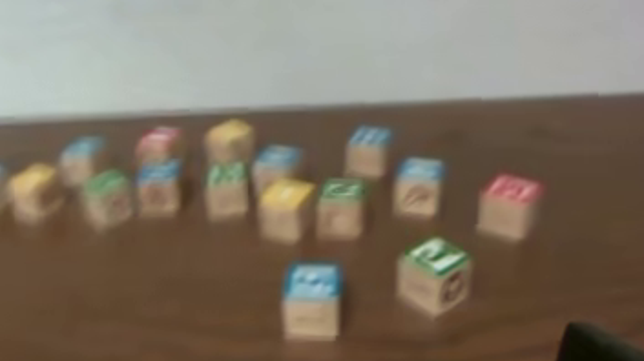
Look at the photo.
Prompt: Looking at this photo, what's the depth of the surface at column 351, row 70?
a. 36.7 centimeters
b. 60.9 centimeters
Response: b

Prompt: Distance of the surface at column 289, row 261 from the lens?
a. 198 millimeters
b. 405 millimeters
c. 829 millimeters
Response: b

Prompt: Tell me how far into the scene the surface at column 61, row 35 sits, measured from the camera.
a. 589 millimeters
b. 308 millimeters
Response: a

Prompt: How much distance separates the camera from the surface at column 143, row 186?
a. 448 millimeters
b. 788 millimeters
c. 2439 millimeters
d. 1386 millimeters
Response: a

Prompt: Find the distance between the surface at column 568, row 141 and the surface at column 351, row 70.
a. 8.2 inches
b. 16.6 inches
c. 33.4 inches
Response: a

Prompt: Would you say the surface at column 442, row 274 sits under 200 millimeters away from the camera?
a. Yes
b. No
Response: b

